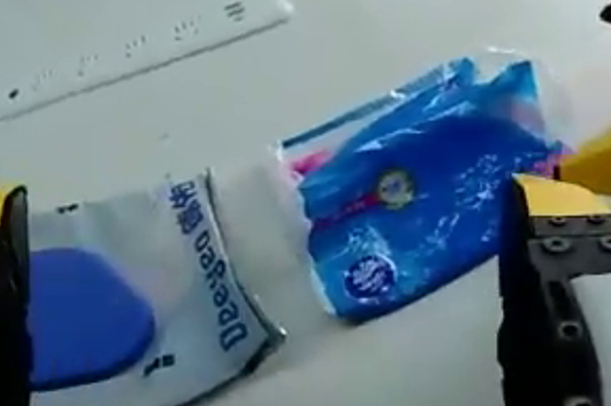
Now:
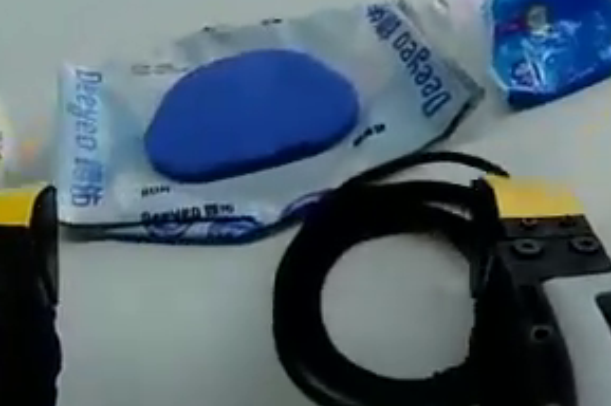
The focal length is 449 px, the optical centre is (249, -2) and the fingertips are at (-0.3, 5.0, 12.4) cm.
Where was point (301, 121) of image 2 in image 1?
[85, 343]
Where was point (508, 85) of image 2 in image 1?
[338, 301]
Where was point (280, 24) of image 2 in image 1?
[76, 211]
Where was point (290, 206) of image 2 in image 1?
out of view
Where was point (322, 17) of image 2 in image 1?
[119, 204]
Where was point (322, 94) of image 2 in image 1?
[111, 308]
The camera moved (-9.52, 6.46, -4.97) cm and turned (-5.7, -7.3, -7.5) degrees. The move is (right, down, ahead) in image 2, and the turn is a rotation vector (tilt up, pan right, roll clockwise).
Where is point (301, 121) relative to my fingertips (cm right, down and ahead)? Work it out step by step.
In image 1: (85, 343)
Lens distortion: too large to triangulate
Depth ≈ 21.4 cm
Right of the camera = (x − centre x) × depth / focal length = (301 − 249) × 21.4 / 449 = 2.5 cm
Down from the camera = (y − centre y) × depth / focal length = (121 − (-2)) × 21.4 / 449 = 5.9 cm
Offset = (right, down, depth) − fingertips = (2.5, 5.9, 21.4) − (-0.3, 5.0, 12.4) = (2.8, 0.9, 9.0) cm
Between the fingers? no
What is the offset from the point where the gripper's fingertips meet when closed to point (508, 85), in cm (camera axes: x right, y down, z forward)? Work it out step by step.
In image 1: (338, 301)
Lens distortion: too large to triangulate
Depth ≈ 20.2 cm
Right of the camera ≈ 13.4 cm
Down from the camera ≈ 4.5 cm
Offset = (right, down, depth) − fingertips = (13.4, 4.5, 20.2) − (-0.3, 5.0, 12.4) = (13.7, -0.5, 7.8) cm
Between the fingers? no
